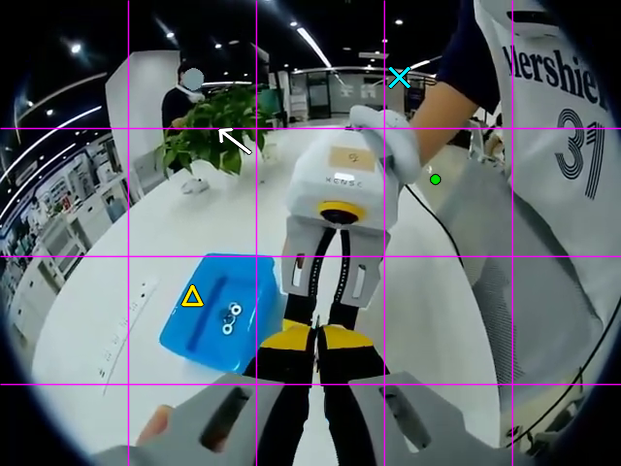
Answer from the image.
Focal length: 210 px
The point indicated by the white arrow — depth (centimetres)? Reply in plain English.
The depth is 43.8 centimeters.

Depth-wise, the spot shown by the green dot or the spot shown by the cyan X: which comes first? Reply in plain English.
Going with the spot shown by the green dot.

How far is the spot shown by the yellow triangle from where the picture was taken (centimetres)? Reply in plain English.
Roughly 25.0 centimeters from the viewpoint.

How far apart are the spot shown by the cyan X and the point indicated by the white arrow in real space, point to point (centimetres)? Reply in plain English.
My estimate is 680.3 centimeters.

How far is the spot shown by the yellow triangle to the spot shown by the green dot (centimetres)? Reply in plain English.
My estimate is 310.8 centimeters.

